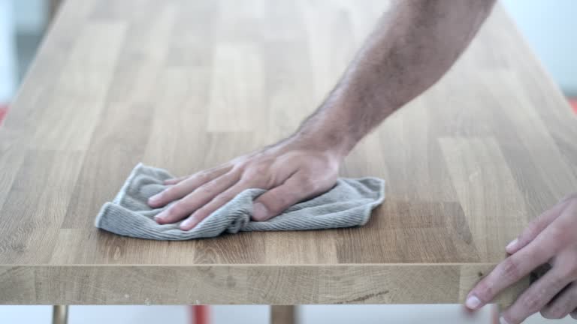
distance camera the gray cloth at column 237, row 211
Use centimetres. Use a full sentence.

The distance between the lens and the gray cloth at column 237, row 211 is 124 centimetres.

